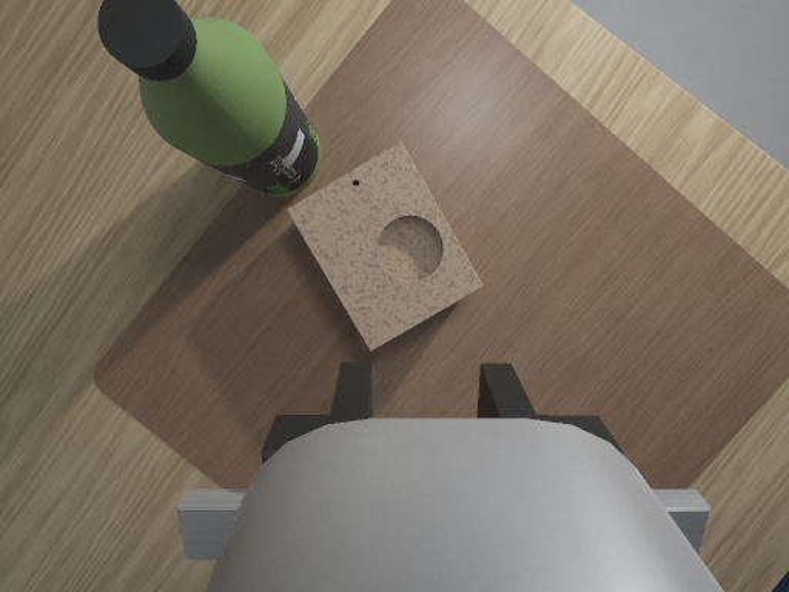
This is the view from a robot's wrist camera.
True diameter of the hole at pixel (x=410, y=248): 4.6 cm
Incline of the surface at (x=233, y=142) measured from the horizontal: 65 deg
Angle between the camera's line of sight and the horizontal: 86 deg
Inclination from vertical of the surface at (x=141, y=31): 90 deg
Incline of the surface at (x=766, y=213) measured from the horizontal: 0 deg
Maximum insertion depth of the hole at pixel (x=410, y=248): 1.1 cm
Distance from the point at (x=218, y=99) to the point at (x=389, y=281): 16.7 cm
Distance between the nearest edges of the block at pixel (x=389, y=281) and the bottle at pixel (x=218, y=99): 1.6 cm
